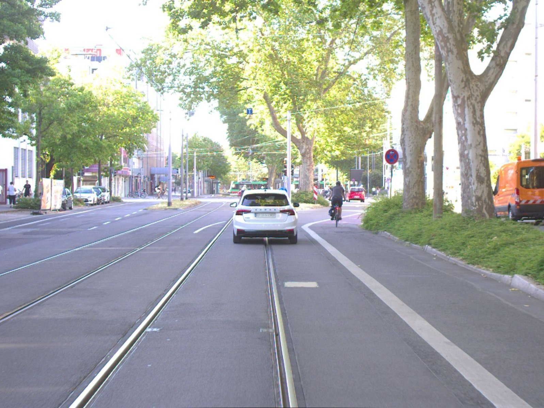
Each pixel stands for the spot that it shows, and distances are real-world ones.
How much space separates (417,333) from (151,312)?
3.29m

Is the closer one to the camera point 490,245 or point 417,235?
point 490,245

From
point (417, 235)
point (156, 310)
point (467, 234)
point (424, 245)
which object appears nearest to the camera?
point (156, 310)

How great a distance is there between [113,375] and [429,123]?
96.9ft

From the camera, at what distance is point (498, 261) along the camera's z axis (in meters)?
21.1

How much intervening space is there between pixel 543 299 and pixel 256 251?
11.2 m

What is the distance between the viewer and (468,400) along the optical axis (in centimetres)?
842

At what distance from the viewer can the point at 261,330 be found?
39.8 ft

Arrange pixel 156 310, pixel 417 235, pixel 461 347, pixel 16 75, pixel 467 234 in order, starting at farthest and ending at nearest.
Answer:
pixel 16 75 → pixel 417 235 → pixel 467 234 → pixel 156 310 → pixel 461 347

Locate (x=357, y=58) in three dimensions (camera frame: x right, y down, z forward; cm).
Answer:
(581, -990, 7960)

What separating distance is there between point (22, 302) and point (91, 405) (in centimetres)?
693

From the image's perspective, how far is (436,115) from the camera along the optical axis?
3824cm

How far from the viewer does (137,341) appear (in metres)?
11.2

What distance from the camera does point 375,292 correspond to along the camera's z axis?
16.6 metres

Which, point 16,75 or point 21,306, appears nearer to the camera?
point 21,306

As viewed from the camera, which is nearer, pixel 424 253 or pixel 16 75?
pixel 424 253

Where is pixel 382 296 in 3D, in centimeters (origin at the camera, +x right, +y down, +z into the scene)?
(151, 126, 1593)

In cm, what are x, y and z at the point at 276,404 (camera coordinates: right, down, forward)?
(3, 138, 810)

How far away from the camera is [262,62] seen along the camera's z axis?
7904 cm

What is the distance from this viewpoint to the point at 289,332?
1230 cm

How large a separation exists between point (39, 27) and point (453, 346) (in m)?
43.7

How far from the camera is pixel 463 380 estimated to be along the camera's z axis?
9192mm

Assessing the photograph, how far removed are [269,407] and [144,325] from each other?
15.5 feet
